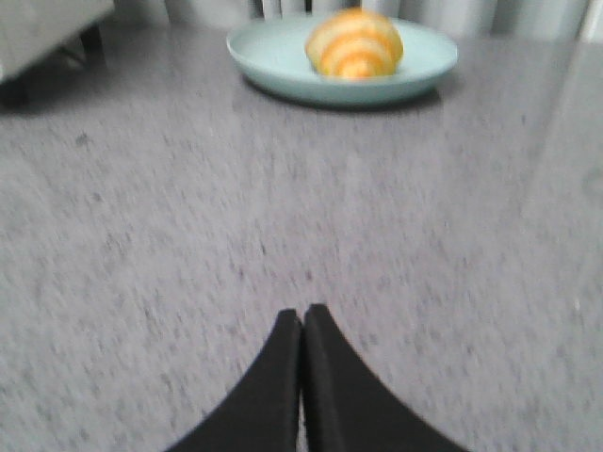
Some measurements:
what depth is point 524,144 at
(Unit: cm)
Approximately 32.5 cm.

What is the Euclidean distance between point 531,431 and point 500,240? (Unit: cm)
Approximately 10.4 cm.

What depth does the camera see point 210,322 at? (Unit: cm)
Approximately 18.5 cm.

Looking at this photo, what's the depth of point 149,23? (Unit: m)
Approximately 0.557 m.

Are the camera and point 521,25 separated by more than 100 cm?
No.

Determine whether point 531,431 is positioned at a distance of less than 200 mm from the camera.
Yes.

